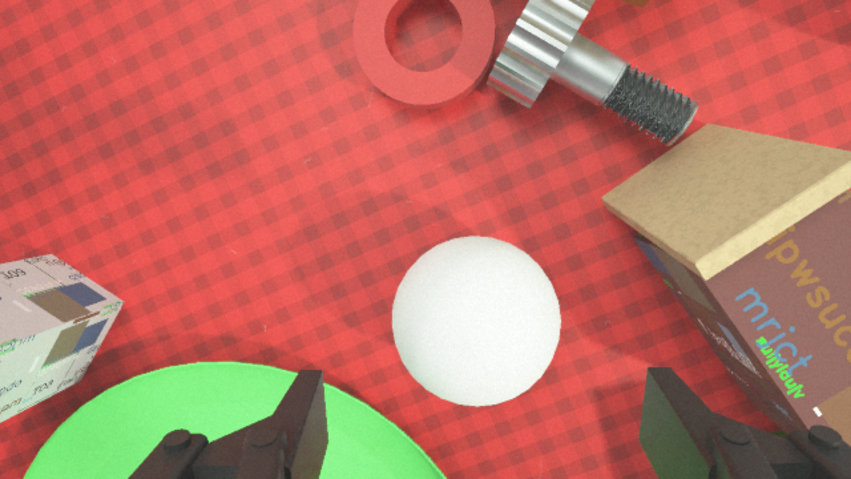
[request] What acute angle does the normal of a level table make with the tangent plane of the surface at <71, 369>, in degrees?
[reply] Roughly 0 degrees
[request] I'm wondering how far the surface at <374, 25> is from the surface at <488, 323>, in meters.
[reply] Roughly 0.129 m
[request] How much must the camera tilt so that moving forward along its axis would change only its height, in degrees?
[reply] Roughly 9 degrees
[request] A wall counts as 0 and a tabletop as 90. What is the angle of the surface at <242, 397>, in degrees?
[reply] Roughly 74 degrees
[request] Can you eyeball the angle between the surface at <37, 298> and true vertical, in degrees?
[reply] Roughly 0 degrees
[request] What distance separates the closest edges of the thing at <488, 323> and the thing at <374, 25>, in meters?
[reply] Roughly 0.056 m
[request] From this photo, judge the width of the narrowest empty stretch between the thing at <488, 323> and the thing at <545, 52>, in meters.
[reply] Roughly 0.053 m
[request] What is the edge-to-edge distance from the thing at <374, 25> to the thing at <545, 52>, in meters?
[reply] Roughly 0.004 m
